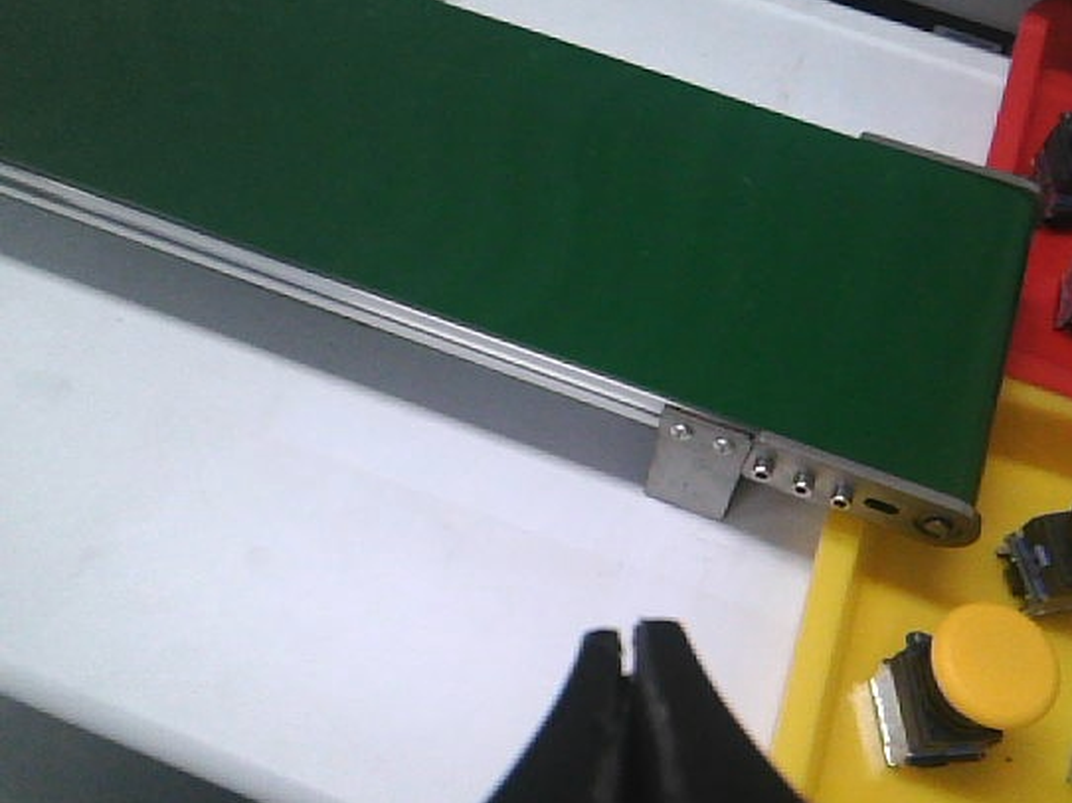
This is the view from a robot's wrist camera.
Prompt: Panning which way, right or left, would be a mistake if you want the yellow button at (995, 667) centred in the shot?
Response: left

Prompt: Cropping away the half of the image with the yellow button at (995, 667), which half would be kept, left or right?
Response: left

